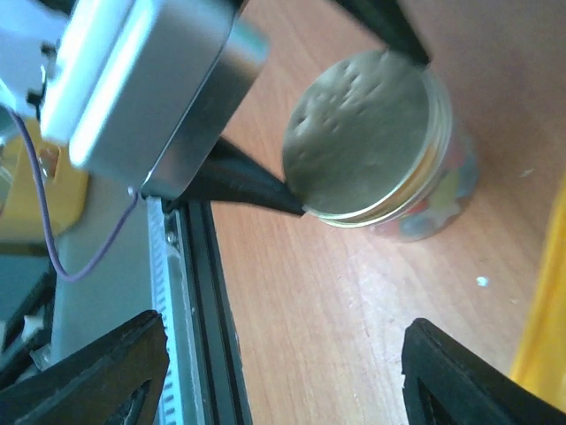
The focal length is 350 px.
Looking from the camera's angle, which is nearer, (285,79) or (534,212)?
(534,212)

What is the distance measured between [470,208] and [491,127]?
0.044 m

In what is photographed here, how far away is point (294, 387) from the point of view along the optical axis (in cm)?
23.1

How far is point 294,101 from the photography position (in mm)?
293

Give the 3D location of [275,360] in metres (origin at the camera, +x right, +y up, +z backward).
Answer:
(-0.006, -0.107, -0.248)

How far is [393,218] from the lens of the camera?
0.156 metres

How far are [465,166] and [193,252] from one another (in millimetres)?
271

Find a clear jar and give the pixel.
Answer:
[433,199]

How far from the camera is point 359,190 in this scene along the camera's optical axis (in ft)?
0.491

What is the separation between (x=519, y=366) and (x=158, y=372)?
15.2 centimetres

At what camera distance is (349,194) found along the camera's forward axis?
0.153m

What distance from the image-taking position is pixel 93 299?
521mm

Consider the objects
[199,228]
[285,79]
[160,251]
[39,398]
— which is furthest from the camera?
[160,251]

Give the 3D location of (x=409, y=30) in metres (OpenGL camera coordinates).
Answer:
(0.049, 0.071, -0.134)

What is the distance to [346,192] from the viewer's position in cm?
15.4

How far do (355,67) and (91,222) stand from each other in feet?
1.909

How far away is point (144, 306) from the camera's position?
1.322ft

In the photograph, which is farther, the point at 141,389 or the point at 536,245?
the point at 536,245

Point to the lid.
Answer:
(363, 133)
